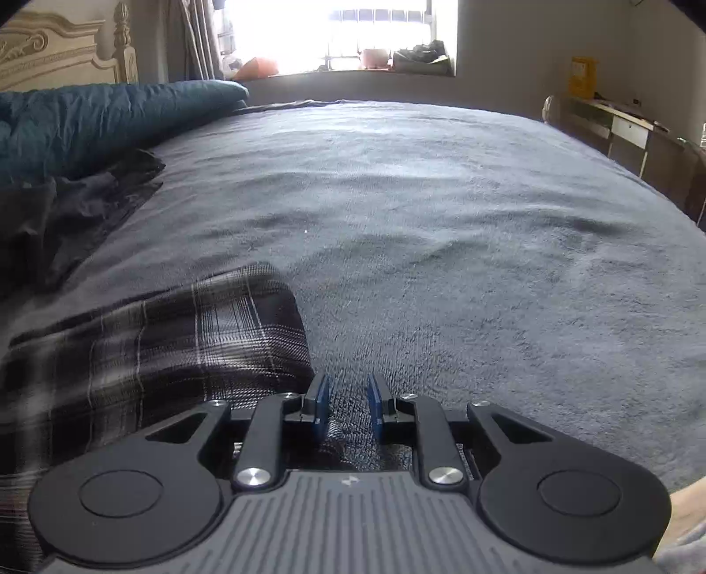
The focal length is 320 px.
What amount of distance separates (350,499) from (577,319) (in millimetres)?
221

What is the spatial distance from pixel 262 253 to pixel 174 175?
366mm

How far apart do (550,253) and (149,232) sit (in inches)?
16.71

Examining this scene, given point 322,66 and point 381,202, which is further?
point 322,66

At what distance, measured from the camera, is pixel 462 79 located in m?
1.50

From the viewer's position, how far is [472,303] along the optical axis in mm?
215

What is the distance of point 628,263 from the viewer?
25.1 cm

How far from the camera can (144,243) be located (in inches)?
12.13

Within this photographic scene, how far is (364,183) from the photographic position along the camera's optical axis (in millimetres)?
381

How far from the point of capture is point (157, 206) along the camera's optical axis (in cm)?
38.3

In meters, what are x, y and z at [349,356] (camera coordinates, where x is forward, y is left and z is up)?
(0.184, 0.001, -0.030)

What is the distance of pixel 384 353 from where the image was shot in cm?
18.5

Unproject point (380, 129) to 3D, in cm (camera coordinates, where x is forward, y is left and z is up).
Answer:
(62.4, -6.2, 36.8)

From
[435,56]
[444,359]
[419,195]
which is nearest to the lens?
[444,359]

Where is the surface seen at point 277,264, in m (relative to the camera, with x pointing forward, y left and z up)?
(0.256, 0.058, 0.031)

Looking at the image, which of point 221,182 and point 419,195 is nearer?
point 419,195

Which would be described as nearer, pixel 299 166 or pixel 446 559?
pixel 446 559

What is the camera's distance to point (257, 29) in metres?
1.67

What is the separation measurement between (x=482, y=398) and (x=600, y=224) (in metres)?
0.32

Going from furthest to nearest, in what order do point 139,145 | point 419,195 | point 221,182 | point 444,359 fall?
1. point 139,145
2. point 221,182
3. point 419,195
4. point 444,359

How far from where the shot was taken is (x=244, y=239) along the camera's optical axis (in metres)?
0.29

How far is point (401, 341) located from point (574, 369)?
111 mm

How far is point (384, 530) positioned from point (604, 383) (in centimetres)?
18.6
